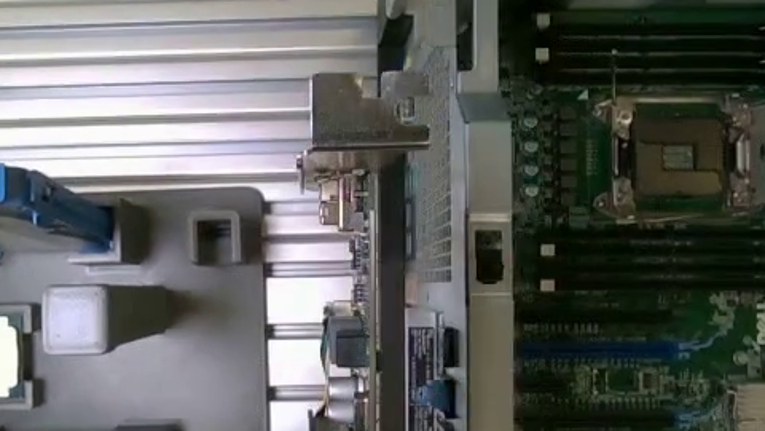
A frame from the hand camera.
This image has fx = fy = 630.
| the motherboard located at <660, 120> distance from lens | 14.8 inches |
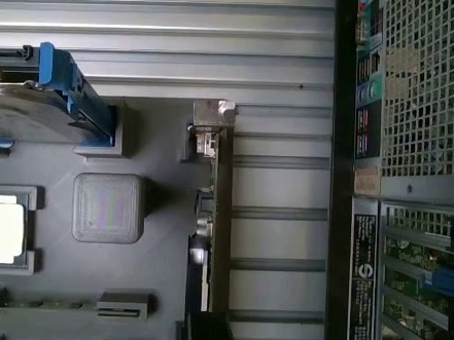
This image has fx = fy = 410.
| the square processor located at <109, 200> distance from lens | 6.5 inches |
